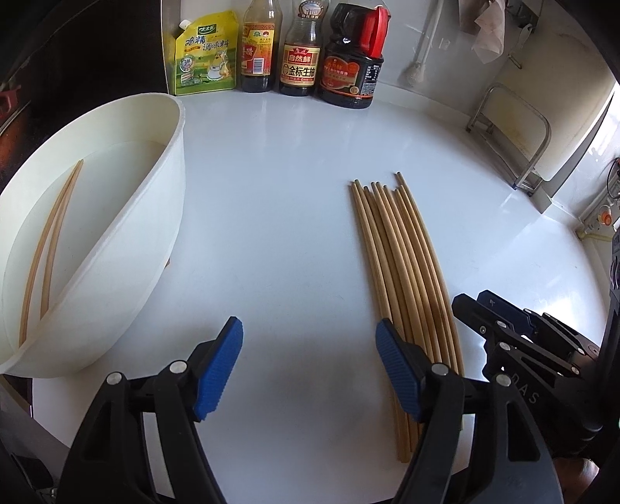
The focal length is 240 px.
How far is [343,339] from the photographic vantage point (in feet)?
0.48

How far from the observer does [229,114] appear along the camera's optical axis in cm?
28.5

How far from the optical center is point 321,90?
33.5 centimetres

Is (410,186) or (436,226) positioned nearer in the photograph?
(436,226)

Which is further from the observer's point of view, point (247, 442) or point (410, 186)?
point (410, 186)

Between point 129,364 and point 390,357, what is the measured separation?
6.27 inches

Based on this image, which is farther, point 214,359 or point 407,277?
point 407,277

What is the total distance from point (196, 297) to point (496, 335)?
191 millimetres

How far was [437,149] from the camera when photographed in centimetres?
31.7

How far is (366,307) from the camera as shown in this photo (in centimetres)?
16.2

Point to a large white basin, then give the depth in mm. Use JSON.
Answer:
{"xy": [171, 218], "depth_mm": 133}

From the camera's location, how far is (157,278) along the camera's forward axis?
5.30 inches

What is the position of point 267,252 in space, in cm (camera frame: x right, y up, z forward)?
(-3.1, 0.5, 17.4)

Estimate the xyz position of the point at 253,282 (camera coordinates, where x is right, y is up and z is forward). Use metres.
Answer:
(-0.039, -0.015, 0.160)

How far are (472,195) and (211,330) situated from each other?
345 millimetres

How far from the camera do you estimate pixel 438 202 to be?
0.24 meters

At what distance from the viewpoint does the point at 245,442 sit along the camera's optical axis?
0.10 meters

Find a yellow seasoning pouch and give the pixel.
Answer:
[204, 52]

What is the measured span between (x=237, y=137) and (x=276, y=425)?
11.45 inches
